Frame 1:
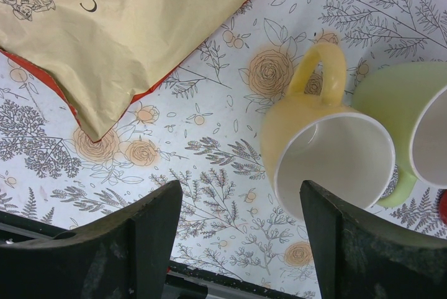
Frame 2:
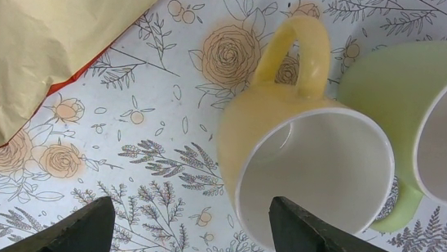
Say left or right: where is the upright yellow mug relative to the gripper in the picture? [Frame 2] right
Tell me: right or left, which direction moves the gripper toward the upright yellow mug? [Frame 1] right
